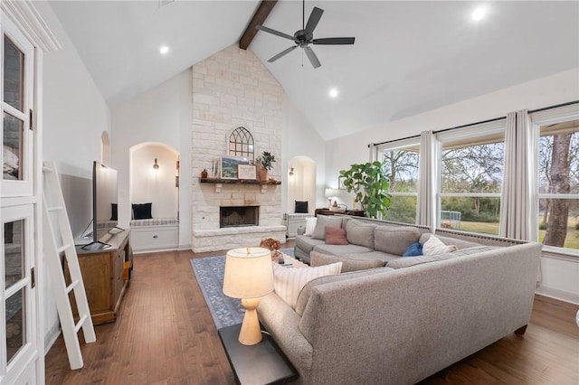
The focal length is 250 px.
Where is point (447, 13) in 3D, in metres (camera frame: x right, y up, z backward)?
(1.96, 2.23, -3.12)

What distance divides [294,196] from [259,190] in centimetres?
184

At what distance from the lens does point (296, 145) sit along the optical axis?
22.1 feet

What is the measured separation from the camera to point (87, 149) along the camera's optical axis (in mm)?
3254

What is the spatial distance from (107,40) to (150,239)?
11.8ft

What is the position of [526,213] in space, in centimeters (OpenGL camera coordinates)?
(317, -28, -337)

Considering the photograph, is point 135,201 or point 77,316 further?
point 135,201

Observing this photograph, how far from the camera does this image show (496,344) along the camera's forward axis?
7.25 ft

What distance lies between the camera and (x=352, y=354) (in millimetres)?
1275

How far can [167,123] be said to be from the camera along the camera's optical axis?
17.3ft

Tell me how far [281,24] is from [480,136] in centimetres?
395

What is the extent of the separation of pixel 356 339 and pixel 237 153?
5149 mm

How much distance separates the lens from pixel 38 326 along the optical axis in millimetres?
1349

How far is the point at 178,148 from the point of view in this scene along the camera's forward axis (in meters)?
5.35

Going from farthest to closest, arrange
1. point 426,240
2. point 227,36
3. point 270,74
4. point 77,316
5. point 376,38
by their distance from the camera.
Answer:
point 270,74 > point 227,36 > point 376,38 > point 426,240 > point 77,316

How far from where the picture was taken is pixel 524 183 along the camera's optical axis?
3396 millimetres

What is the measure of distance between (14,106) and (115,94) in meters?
3.65

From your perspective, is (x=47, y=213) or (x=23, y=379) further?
(x=47, y=213)

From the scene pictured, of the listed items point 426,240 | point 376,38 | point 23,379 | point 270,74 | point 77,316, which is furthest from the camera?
point 270,74

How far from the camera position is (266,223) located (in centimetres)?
614

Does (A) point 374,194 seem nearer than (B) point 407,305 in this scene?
No

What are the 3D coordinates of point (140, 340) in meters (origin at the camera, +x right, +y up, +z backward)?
(-1.30, -1.29, -2.20)

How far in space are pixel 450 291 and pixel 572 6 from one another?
330 centimetres
